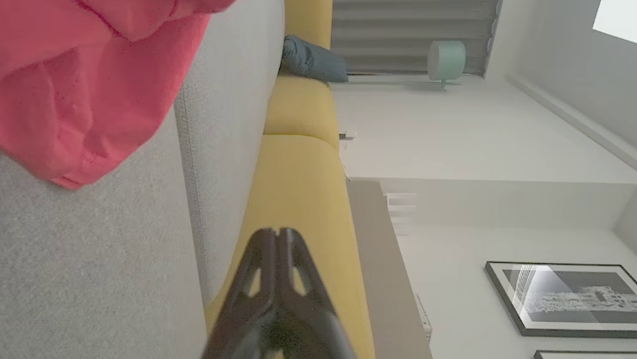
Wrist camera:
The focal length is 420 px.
Can you tell me which is farther away, the spot at pixel 290,106 or the spot at pixel 570,72? -> the spot at pixel 570,72
Can you tell me which is farther away, the spot at pixel 585,142 or the spot at pixel 126,317? -> the spot at pixel 585,142
Can you tell me which is farther away, the spot at pixel 176,223 or the spot at pixel 434,66? -> the spot at pixel 434,66
How long would a straight line from the spot at pixel 585,142 to the spot at pixel 434,66 be? No need to be exact. Spell it out. -> one hundred twenty-one centimetres
What distance is the spot at pixel 115,272 from the camera at? No need to be exact. Spell it out. -> twenty-six centimetres
Distance from the spot at pixel 290,106 to the spot at pixel 176,223? No need to be exact. Spell it out. -> one hundred sixty-nine centimetres
So how far is the spot at pixel 570,72 from the spot at pixel 115,272? No need to be exact. Spell it out. -> three hundred seventy-six centimetres
